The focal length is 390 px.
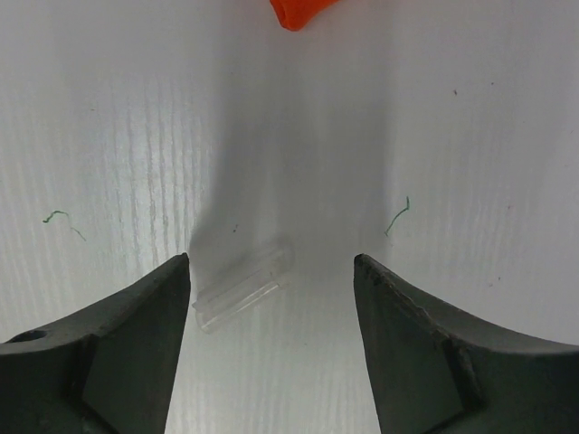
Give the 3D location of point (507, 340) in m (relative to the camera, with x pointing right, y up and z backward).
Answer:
(0.039, -0.022, -0.072)

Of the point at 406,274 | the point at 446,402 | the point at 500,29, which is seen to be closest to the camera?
the point at 446,402

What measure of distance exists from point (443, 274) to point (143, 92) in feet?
0.45

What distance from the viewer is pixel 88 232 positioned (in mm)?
153

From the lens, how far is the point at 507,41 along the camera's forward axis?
0.445 feet

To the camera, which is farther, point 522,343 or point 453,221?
point 453,221

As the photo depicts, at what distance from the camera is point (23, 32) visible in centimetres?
13.1

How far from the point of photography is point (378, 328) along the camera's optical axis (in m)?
0.11

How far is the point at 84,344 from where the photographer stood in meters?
0.07

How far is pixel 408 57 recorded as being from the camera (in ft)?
0.45

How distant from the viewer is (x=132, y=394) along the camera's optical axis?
0.09m

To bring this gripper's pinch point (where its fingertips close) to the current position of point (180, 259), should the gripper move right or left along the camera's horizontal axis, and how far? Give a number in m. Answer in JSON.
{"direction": "left", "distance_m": 0.031}

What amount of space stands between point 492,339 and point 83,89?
0.477 ft

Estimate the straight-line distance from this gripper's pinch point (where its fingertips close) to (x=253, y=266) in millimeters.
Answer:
12

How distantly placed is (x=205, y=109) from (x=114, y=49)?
37 millimetres

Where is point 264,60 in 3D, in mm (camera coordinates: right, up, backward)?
(-9, 55, -136)

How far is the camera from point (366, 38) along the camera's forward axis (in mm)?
134

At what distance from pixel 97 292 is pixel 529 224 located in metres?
0.18

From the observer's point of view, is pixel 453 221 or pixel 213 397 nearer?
pixel 453 221

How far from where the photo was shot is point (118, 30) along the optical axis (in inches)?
5.19

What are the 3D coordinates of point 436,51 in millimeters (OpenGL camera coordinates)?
(51, 57, -136)

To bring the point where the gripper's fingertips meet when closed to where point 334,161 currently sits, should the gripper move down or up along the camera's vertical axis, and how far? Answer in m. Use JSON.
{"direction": "up", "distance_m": 0.038}

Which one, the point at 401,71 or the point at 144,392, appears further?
the point at 401,71

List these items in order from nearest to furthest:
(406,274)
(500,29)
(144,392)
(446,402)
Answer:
1. (446,402)
2. (144,392)
3. (500,29)
4. (406,274)

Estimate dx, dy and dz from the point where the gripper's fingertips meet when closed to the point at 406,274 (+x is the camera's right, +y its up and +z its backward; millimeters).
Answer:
(55, -6, -11)

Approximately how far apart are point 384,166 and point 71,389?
0.395 feet

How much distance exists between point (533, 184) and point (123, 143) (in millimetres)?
155
